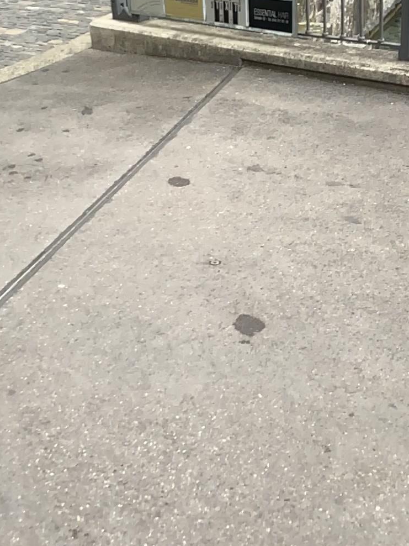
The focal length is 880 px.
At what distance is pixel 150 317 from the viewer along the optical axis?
2.63 metres

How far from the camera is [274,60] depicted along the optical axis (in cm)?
496

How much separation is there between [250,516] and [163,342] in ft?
2.38

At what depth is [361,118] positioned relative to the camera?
4.11 meters

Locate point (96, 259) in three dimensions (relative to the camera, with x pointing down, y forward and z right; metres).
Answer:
(-0.05, 2.97, -0.36)

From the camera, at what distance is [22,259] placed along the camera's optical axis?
118 inches

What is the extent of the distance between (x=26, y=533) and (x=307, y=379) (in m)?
0.83

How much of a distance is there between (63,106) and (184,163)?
1.18 meters

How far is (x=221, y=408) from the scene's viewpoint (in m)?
2.23

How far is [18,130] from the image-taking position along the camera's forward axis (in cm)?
429

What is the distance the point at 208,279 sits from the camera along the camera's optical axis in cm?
281

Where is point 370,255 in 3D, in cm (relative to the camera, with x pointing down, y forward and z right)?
(-6, 288, 54)

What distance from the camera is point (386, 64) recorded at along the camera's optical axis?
4.47m

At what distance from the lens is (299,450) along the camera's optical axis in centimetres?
208

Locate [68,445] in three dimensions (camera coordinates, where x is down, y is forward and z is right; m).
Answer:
(0.42, 2.13, -0.33)
